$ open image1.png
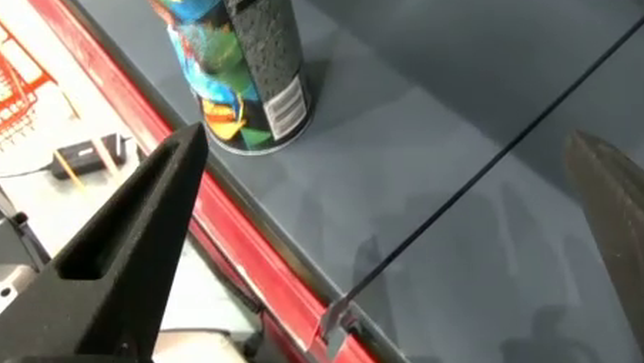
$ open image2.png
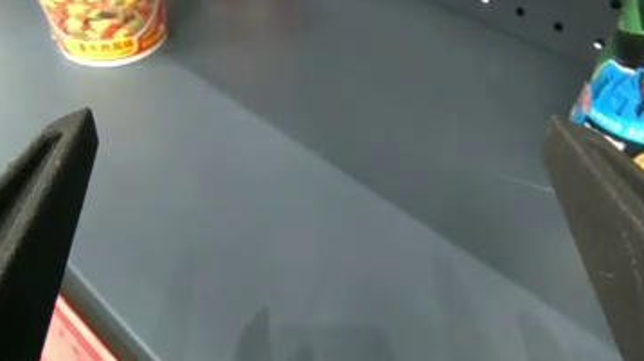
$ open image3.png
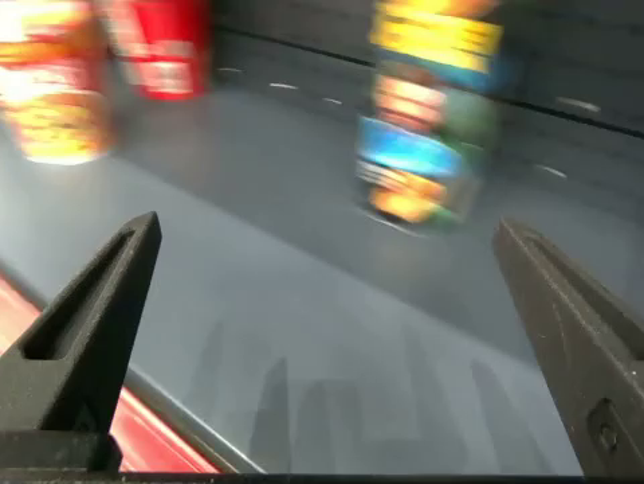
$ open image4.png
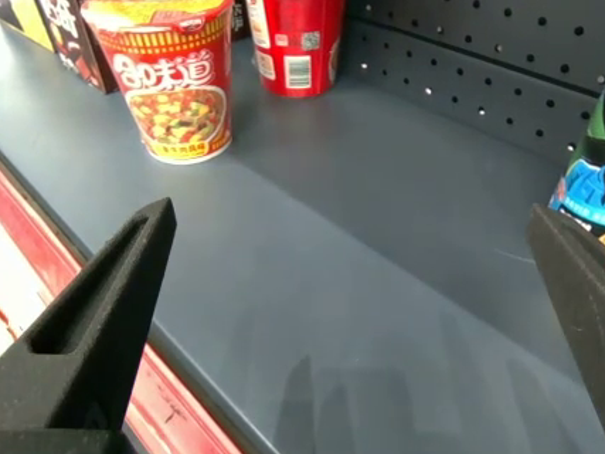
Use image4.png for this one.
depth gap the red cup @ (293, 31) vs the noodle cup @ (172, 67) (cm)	8.7
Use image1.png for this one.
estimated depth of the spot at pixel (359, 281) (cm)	23.3
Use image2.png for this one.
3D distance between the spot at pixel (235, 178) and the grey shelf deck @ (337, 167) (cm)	4.9
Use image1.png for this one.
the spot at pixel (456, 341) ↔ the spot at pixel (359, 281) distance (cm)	5.3
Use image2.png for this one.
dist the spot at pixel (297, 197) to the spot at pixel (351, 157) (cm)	3.5
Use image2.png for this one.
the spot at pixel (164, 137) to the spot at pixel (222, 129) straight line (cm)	2.9
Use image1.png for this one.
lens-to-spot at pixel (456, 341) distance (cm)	21.4
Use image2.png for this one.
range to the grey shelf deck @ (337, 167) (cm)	27.8
